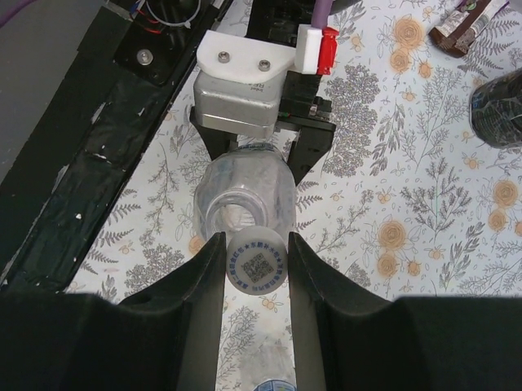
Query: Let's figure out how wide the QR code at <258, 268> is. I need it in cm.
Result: Somewhere near 1.1 cm.
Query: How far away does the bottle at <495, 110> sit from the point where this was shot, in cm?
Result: It's 40.2 cm away.
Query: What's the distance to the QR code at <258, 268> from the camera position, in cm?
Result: Depth: 14.0 cm.
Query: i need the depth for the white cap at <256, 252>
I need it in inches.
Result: Somewhere near 5.4 in.
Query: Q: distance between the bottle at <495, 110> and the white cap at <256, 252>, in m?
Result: Looks like 0.422 m.
